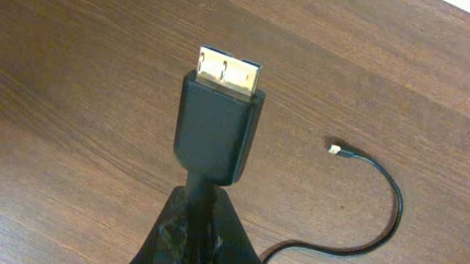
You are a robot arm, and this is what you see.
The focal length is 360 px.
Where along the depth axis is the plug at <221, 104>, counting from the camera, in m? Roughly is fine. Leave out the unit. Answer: 0.08
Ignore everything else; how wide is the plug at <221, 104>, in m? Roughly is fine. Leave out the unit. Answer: 0.02
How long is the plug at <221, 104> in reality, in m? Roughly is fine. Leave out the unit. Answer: 0.03
